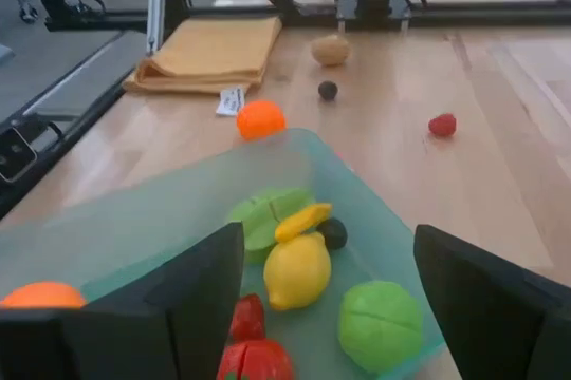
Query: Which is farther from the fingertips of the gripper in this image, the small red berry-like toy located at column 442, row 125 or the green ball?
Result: small red berry-like toy
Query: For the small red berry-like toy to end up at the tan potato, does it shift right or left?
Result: left
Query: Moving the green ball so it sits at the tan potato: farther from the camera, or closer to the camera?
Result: farther
